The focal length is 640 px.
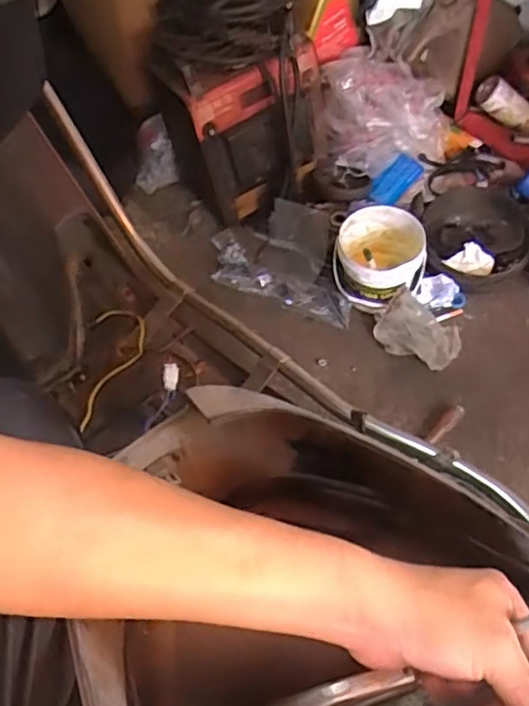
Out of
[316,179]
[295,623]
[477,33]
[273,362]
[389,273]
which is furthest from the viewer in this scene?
[316,179]

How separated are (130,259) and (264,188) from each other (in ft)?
1.599

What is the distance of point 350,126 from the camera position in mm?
1371

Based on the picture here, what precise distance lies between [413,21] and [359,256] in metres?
0.492

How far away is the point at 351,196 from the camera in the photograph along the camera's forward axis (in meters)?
1.403

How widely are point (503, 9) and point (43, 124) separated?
1.170 metres

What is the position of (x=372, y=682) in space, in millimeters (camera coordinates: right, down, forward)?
(61, 189, 348)

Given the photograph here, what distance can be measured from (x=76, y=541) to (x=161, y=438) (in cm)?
20.3

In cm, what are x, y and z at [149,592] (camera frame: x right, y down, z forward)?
(-5.5, 11.6, 30.5)

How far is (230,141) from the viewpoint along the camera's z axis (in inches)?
50.40

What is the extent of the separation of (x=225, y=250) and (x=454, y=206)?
495mm

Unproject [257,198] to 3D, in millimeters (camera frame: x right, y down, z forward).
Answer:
(-12, -319, 1386)

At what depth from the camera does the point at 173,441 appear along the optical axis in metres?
0.498

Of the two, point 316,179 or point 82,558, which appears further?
point 316,179

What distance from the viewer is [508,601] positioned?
1.070ft

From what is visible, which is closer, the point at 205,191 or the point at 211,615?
the point at 211,615

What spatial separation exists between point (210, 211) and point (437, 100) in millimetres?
519

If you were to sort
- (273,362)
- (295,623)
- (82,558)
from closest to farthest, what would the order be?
(82,558), (295,623), (273,362)

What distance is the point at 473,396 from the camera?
3.774 feet

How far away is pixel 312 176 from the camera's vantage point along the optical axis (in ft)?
4.796

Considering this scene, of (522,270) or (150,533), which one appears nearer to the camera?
(150,533)

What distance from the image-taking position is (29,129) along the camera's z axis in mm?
850

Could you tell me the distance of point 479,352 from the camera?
1181 millimetres
